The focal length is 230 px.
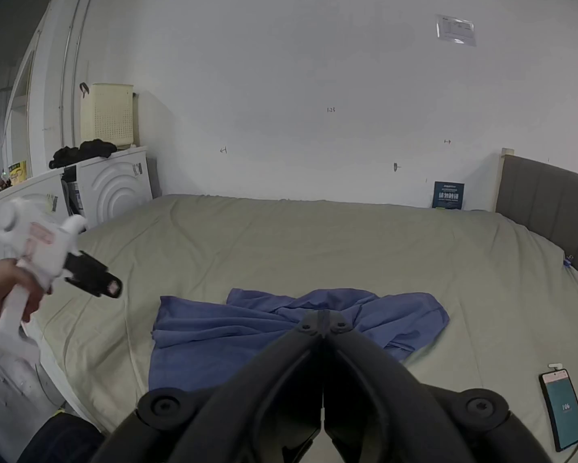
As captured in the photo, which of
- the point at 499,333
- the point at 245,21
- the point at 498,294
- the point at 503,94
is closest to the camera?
the point at 499,333

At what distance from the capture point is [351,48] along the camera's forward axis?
34.58 inches

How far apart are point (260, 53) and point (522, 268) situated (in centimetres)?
151.5

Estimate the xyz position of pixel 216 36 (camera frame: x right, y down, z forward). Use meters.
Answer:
(-0.501, -1.168, 1.035)

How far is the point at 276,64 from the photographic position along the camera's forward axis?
1025mm

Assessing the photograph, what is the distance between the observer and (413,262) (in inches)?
21.99

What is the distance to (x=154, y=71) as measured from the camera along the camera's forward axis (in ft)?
4.07

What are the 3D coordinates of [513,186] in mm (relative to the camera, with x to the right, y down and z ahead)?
(1018, -190, 685)

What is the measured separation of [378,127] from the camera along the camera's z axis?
1009mm

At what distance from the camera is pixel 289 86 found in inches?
41.61

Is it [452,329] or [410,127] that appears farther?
[410,127]

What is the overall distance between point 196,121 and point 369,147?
107.1cm

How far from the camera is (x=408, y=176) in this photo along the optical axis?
105.5cm

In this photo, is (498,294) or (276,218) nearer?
(498,294)

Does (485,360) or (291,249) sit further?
(291,249)

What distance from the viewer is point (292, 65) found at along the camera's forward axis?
100.5 cm

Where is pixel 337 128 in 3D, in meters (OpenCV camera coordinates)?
(0.240, -0.524, 1.075)

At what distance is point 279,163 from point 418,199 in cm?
79.0

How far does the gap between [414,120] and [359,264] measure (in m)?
0.85

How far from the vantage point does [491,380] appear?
8.58 inches

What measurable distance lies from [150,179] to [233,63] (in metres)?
1.08

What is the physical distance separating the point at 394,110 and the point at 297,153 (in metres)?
0.56

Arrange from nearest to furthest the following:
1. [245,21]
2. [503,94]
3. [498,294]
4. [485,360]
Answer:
[485,360] → [498,294] → [503,94] → [245,21]
